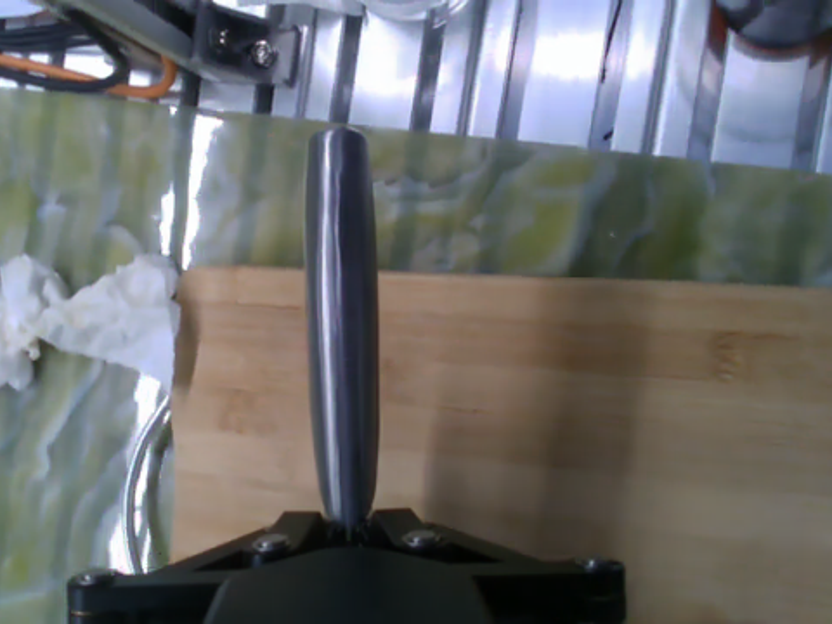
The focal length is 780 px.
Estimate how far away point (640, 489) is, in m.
0.315
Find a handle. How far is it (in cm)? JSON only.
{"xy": [340, 312], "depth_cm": 15.3}
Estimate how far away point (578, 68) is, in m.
0.340
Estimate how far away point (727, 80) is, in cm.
32.3
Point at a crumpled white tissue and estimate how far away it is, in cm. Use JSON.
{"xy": [11, 333], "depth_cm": 40.1}
